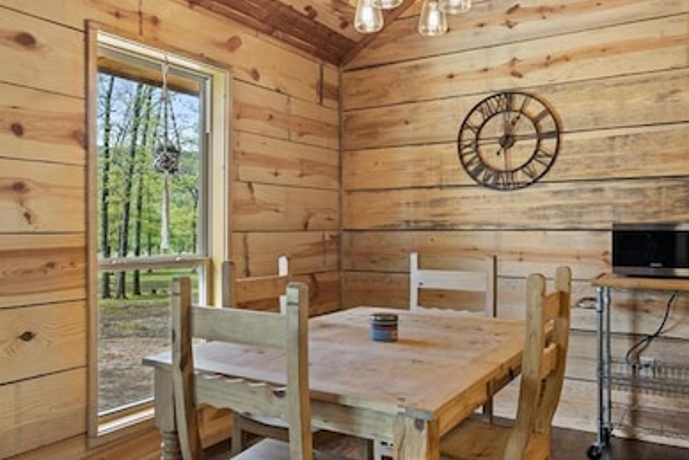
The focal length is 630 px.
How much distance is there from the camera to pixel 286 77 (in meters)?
3.85

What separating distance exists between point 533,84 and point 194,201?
6.79ft

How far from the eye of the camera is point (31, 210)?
2.36m

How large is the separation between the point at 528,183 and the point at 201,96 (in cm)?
195

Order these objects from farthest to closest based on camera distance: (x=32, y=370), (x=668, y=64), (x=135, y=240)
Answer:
(x=668, y=64) > (x=135, y=240) > (x=32, y=370)

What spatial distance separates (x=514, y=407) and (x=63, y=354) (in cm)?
262

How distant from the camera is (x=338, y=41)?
13.5ft

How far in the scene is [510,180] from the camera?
150 inches

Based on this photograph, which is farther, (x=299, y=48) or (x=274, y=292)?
(x=299, y=48)

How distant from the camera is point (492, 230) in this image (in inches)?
153

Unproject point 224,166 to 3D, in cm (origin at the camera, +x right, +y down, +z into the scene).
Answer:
(-66, -35, 336)

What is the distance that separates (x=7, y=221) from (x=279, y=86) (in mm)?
1944

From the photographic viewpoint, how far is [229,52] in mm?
3389

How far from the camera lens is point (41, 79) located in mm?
2400

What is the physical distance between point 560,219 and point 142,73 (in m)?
2.43

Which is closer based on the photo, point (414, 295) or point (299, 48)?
point (414, 295)

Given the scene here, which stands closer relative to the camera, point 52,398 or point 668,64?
point 52,398

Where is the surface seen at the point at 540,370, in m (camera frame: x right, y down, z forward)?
(0.55, 0.40, 1.85)

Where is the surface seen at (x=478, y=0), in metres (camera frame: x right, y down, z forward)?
(0.81, -1.40, 3.89)

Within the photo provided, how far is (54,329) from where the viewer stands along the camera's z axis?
2.46m

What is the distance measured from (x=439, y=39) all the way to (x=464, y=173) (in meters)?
0.85

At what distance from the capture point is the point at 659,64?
11.4 ft

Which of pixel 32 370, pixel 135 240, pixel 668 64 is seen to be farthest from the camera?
pixel 668 64
